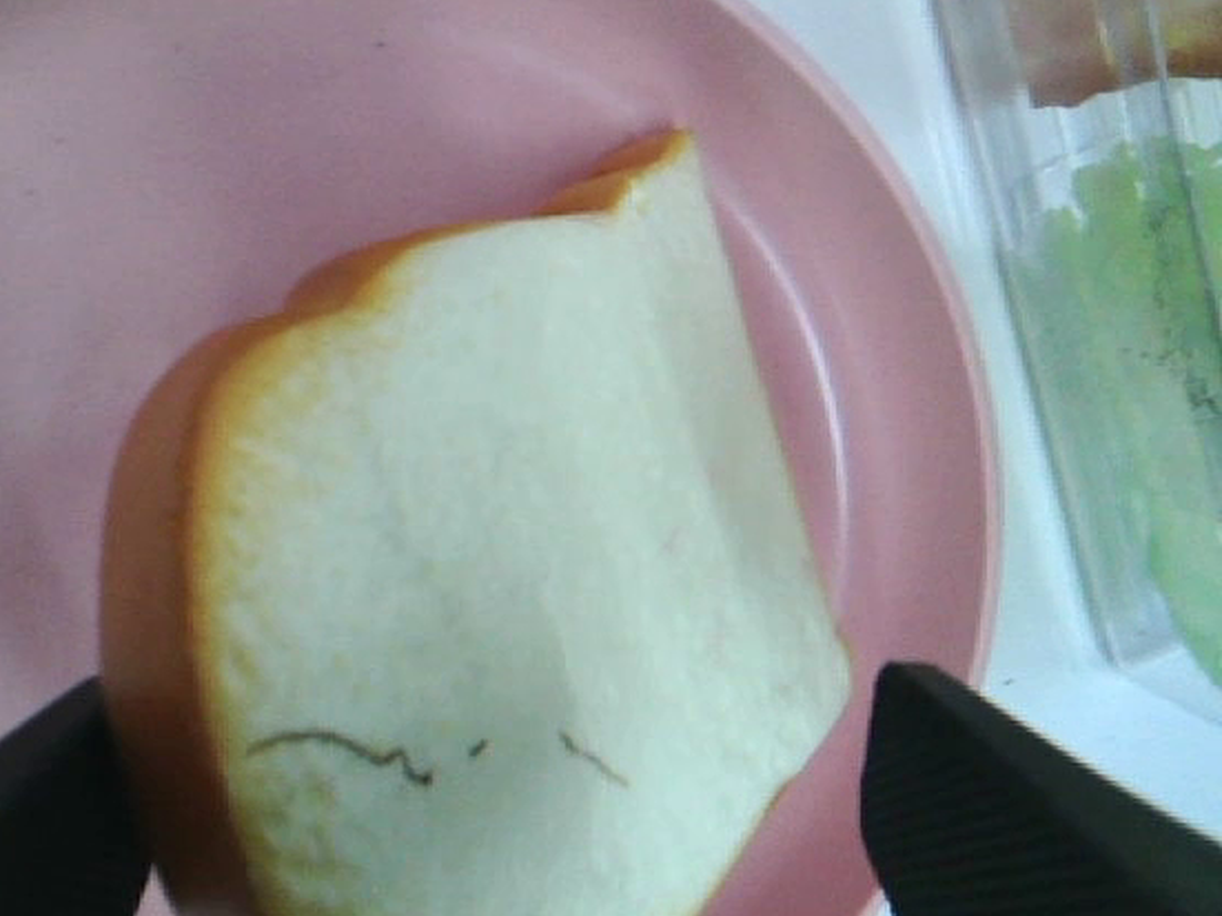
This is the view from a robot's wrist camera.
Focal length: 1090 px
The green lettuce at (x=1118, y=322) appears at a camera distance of 20.9 cm.
